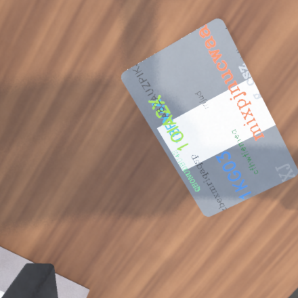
the card located at (210,118) / the spot at (255,99) distance (cm) = 2.3
the card located at (210,118) camera range (cm) = 18.8
depth at the spot at (295,39) (cm) = 17.1
lens-to-spot at (105,98) distance (cm) = 19.3
estimated 3D distance, the spot at (115,219) to the spot at (105,98) (cm) = 6.6
deeper object, the spot at (115,219) vs the spot at (255,99) = spot at (115,219)
